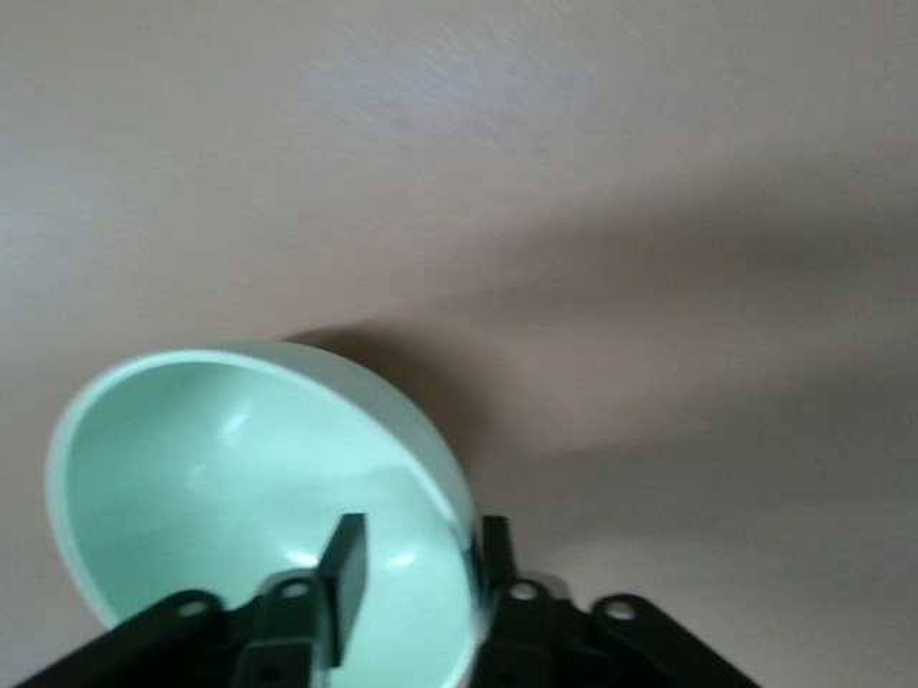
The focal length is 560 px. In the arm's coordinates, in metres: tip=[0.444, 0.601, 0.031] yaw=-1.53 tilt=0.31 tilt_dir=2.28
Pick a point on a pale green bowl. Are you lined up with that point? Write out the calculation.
Pale green bowl: pixel (208, 466)
Spot straight below the gripper: (446, 503)
Error right in the picture ≈ -0.082 m
Error up in the picture ≈ 0.010 m
Picture right, in the arm's axes = (cos(yaw), sin(yaw)) = (cos(-1.53), sin(-1.53)) = (0.041, -0.999)
Picture up, in the arm's axes = (-sin(yaw), cos(yaw)) = (0.999, 0.041)
Move = error right * picture right + error up * picture up = -0.082 * (0.041, -0.999) + 0.010 * (0.999, 0.041) = (0.007, 0.082) m
Target = tip + move = (0.444, 0.601) + (0.007, 0.082) = (0.451, 0.683) m
Distance to move = sqrt(0.007^2 + 0.082^2) = 0.082 m
Lined up (within 0.02 m)? 0.082 >= 0.02, so no
